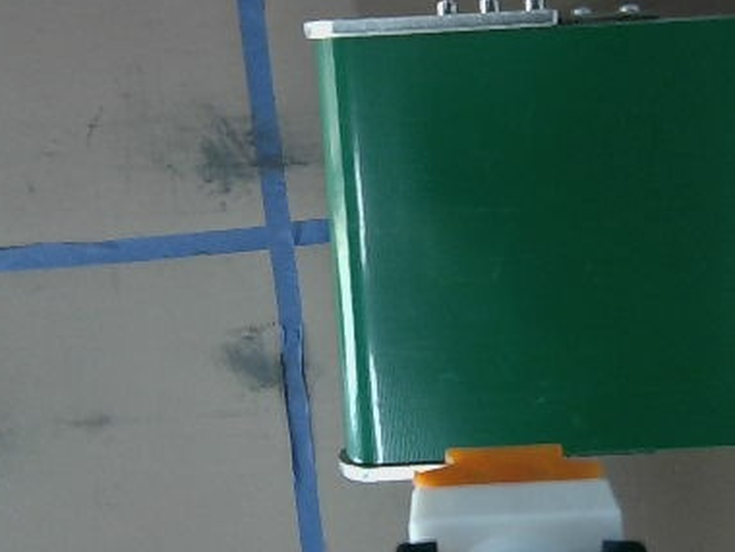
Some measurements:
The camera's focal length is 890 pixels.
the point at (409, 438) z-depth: 31.9 centimetres
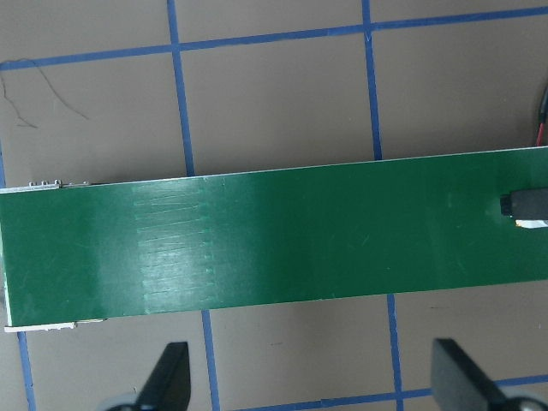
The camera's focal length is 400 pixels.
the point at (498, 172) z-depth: 43.9 centimetres
